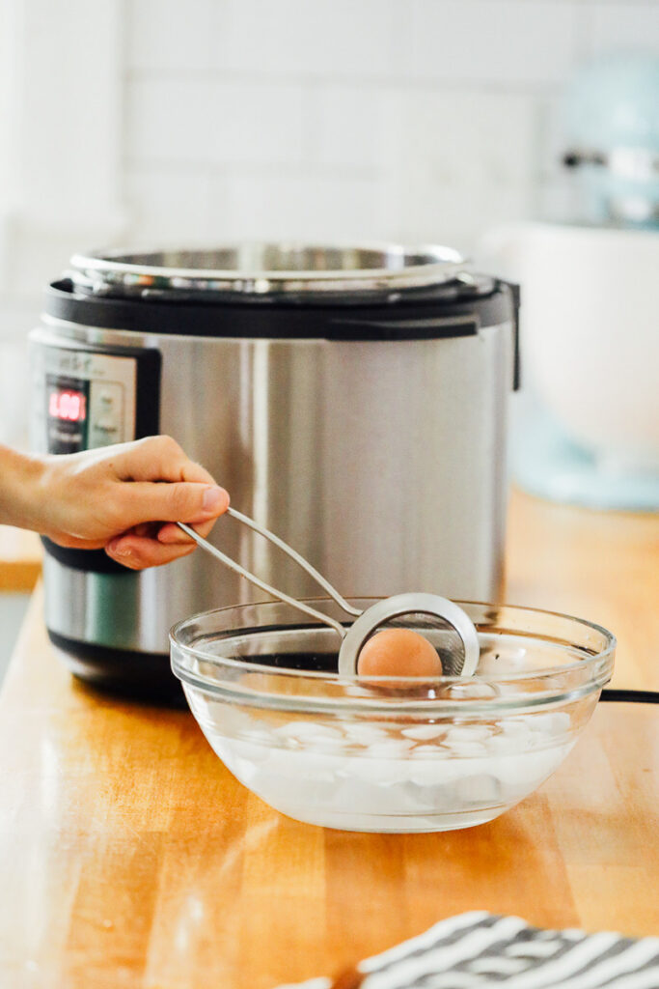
What depth would a depth sensor at the camera report for the brown egg seen at 398,655? Use centimetres.
~119 centimeters.
Of the glass bowl seen at 387,717 and the pressure cooker seen at 280,425, which is a longer way from the camera?
The pressure cooker.
real length of the glass bowl seen at 387,717? Use centimetres.
~22 centimeters.
